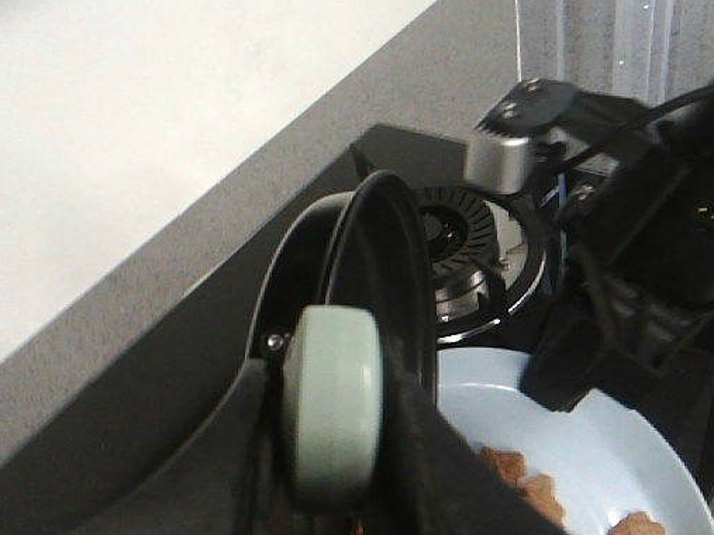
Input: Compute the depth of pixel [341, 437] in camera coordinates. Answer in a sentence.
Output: Pixel [341, 437] has a depth from the camera of 96mm.
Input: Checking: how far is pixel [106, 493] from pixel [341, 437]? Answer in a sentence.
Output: The straight-line distance between pixel [106, 493] and pixel [341, 437] is 422mm.
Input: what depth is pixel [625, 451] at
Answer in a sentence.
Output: From the lens, pixel [625, 451] is about 345mm away.
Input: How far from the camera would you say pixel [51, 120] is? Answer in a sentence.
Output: The distance from the camera to pixel [51, 120] comes out to 549mm.
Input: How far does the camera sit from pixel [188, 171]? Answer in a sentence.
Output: From the viewpoint of this photo, pixel [188, 171] is 680mm away.
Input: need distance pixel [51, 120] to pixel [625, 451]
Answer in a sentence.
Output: distance from pixel [51, 120] to pixel [625, 451] is roughly 473mm
